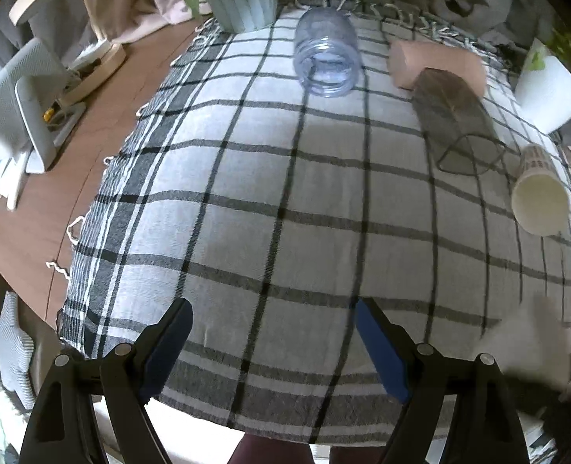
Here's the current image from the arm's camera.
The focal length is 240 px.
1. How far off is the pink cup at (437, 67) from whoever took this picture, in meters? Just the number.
0.166
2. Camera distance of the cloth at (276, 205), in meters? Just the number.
0.175
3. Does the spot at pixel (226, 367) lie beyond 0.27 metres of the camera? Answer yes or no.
No
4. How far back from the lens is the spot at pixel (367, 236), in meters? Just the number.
0.165
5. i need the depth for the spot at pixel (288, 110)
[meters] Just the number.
0.207
